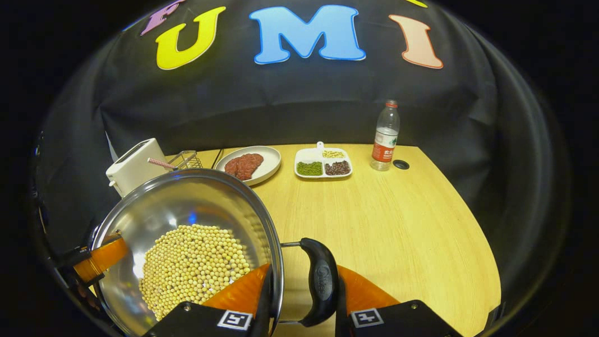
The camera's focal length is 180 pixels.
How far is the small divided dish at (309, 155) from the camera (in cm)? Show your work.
Actual size ≈ 16.4 cm
Edge pixels: (294, 160), (349, 159)
Size in pixels = √((349 - 294)² + (160 - 159)²) = 55 px
Depth = focal length · actual size / size in pixels = 180 · 16.4 / 55 = 53.7 cm
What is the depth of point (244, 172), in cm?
49.8
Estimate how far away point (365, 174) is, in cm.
47.6
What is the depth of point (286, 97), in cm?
51.8
